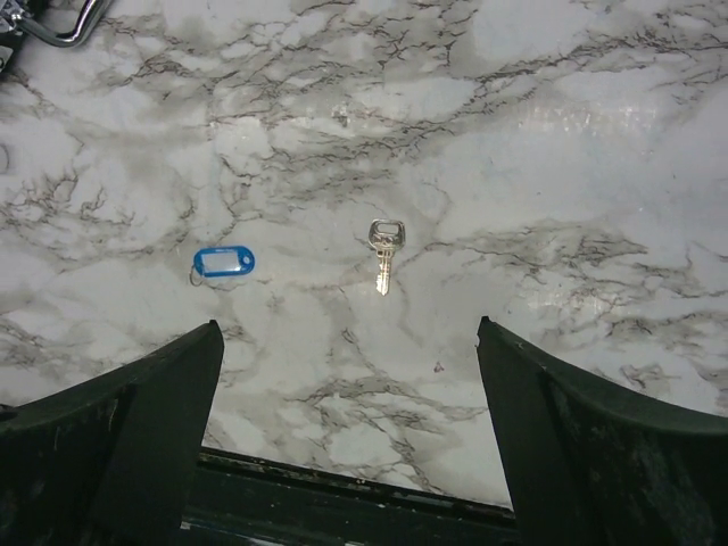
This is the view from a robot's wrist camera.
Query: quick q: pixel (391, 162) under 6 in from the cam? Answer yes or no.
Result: No.
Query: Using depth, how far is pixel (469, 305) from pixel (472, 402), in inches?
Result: 2.9 in.
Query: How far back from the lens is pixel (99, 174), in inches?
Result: 13.6 in.
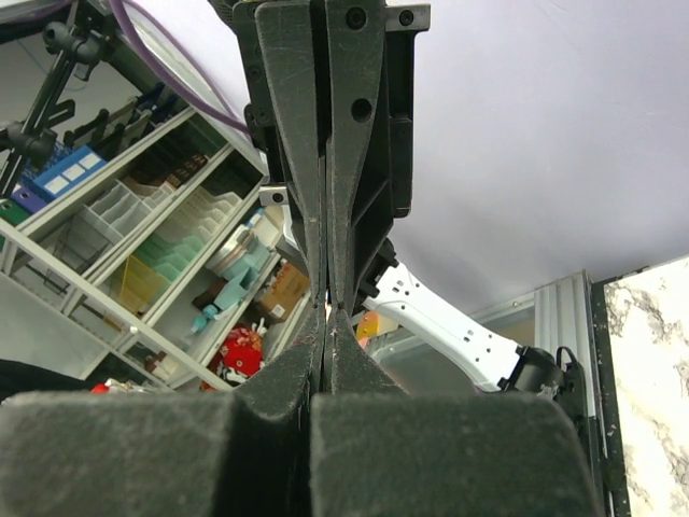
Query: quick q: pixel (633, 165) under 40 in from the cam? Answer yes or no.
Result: Yes.
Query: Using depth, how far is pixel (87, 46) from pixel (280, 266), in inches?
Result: 79.6 in.
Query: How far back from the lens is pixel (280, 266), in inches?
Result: 102.7 in.
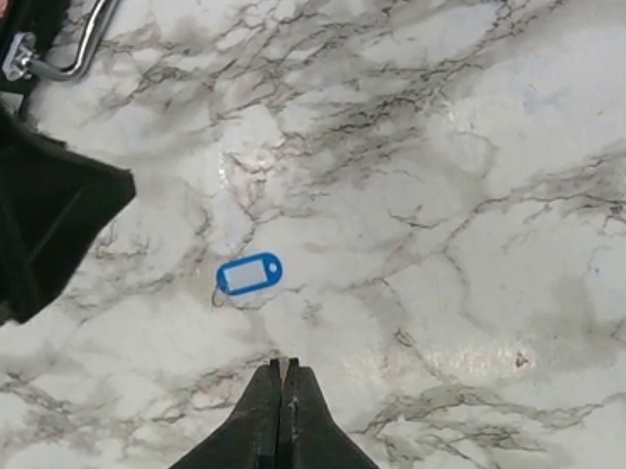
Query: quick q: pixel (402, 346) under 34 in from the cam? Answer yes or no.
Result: Yes.
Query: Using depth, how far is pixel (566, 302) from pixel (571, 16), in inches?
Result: 5.8 in.
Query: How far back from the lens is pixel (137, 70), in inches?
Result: 18.0 in.
